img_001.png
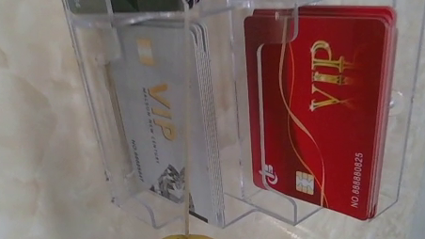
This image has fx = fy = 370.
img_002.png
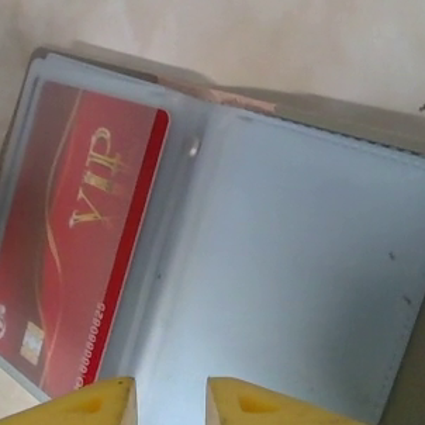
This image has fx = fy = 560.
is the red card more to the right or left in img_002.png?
left

